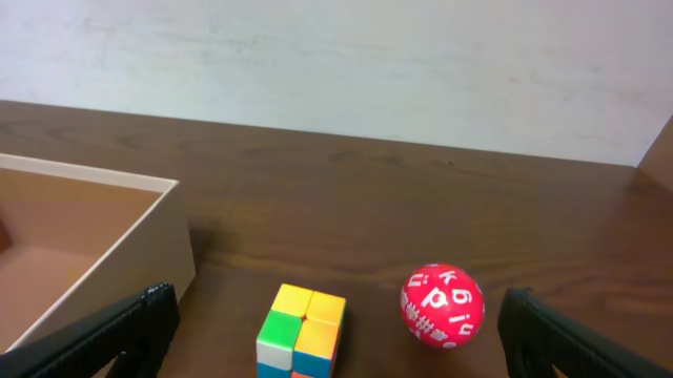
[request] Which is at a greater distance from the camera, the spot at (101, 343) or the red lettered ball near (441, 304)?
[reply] red lettered ball near (441, 304)
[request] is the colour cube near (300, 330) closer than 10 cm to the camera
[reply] No
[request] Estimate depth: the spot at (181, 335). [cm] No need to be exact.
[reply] 26
